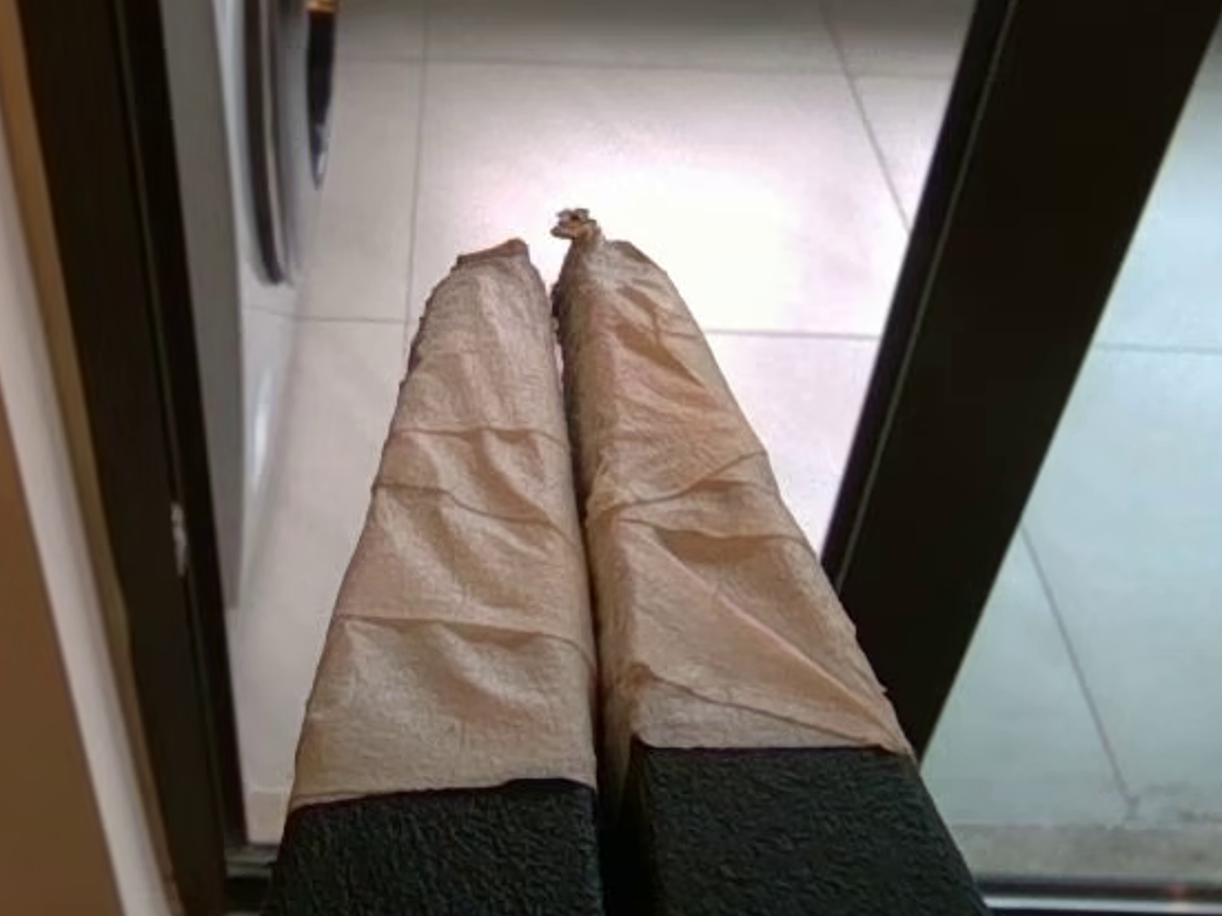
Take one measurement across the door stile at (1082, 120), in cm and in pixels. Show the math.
Real size ≈ 8.7 cm
Edges: (956, 71), (1164, 153)
Size in the image = sqrt((1164 - 956)^2 + (153 - 71)^2) = 224 px
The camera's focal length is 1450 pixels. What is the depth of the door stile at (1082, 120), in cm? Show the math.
Distance from the camera = focal length * real size / size in the image = 1450 * 8.7 / 224 = 56.3 cm
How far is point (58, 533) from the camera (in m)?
0.707
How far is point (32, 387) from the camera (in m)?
0.656
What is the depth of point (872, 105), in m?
2.026
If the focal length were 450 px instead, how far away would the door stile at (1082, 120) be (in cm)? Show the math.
Distance from the camera = focal length * real size / size in the image = 450 * 8.7 / 224 = 17.5 cm
